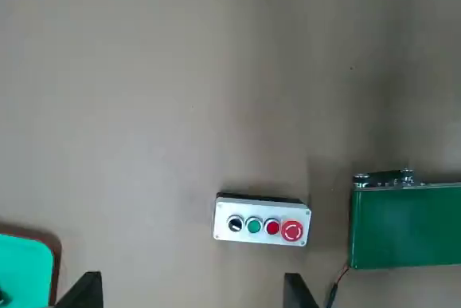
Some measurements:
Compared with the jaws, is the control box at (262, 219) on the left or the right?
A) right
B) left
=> A)
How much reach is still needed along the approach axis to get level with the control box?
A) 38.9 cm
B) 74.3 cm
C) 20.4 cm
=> A)
